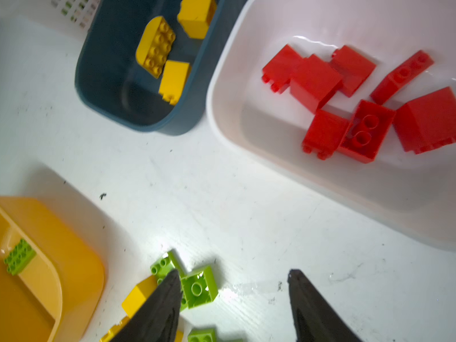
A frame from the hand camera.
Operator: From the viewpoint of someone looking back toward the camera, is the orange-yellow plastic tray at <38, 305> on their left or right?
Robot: right
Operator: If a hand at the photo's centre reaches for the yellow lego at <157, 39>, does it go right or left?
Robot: left
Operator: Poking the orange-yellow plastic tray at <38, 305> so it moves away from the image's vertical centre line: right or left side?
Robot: right
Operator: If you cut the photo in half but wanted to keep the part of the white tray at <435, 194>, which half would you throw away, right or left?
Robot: left
